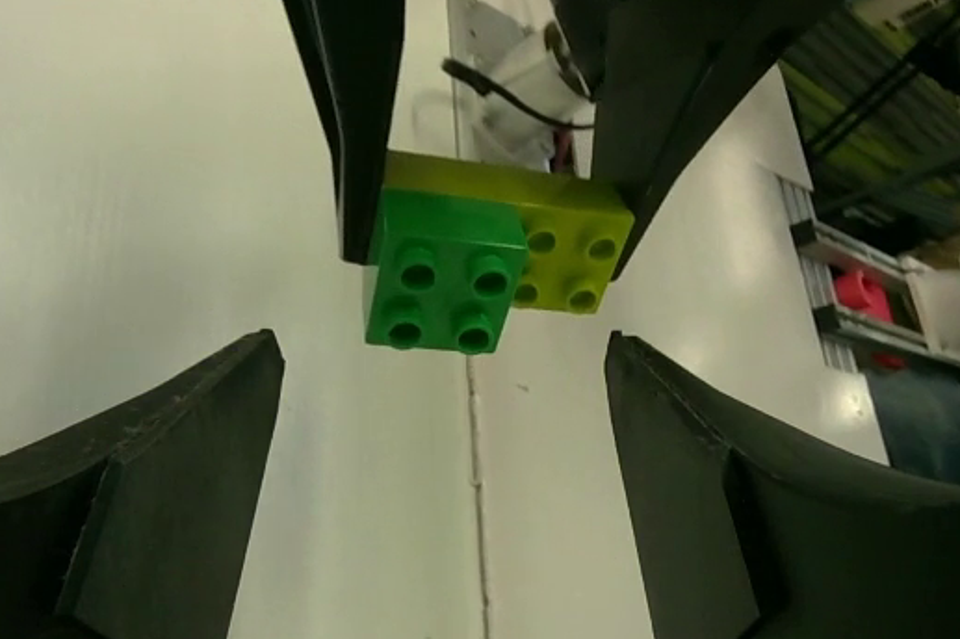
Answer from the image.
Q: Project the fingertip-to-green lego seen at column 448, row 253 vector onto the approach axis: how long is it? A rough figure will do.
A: 21 mm
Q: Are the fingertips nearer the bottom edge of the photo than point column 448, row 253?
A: yes
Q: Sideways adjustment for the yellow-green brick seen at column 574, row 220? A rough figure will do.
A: 32 mm to the right
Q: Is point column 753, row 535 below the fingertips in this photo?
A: yes
